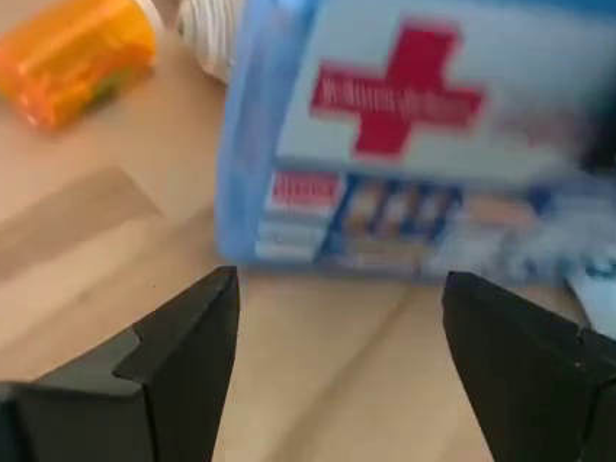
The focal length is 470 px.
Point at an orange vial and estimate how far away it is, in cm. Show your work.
Pixel: (64, 63)
Edge pixels: (9, 98), (152, 4)
Apparent span = sqrt((152 - 9)^2 + (98 - 4)^2) = 171 px
Physical span: about 7.6 cm
Distance = focal length * physical span / apparent span = 470 * 7.6 / 171 = 20.9 cm
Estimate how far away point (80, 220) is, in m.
0.191
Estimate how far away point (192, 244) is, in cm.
19.6
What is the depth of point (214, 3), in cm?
22.5
